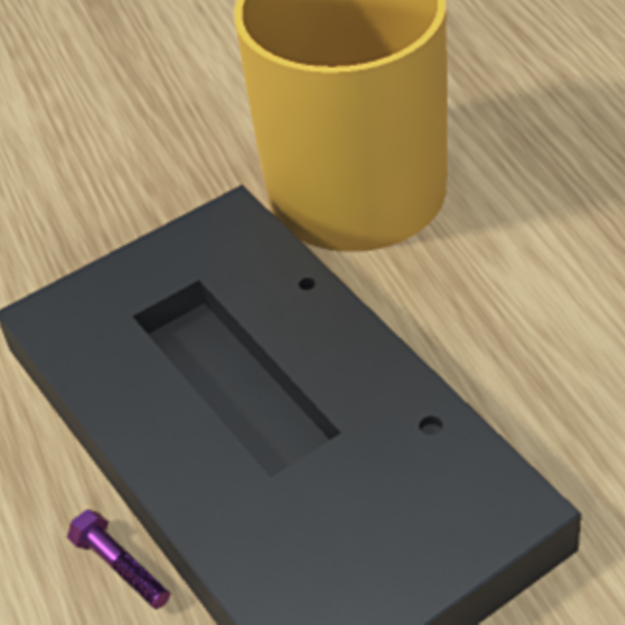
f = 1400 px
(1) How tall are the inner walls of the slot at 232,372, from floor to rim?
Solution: 9 mm
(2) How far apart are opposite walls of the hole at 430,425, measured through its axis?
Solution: 5 mm
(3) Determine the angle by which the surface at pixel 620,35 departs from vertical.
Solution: 90 deg
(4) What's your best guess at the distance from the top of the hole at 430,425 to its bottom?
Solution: 3 mm
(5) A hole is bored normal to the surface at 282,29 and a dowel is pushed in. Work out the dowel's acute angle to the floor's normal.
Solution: 89 deg
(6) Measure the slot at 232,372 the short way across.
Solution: 19 mm
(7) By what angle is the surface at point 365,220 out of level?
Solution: 88 deg
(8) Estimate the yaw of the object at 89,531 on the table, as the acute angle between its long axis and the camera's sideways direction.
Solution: 47 deg
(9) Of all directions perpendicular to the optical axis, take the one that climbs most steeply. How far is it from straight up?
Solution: 48 deg
